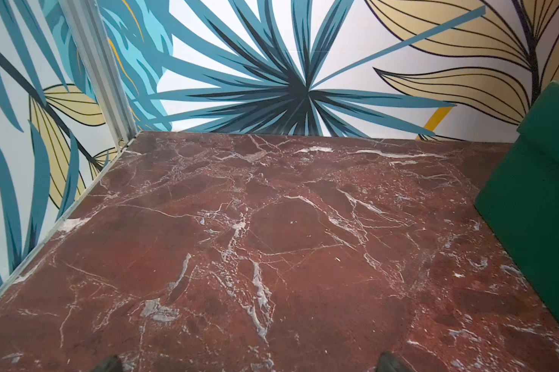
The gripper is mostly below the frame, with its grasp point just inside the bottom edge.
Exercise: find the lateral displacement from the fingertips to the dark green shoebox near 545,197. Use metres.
0.240 m right, more or less.

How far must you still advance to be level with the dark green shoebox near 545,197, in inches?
Close to 5.0 in.

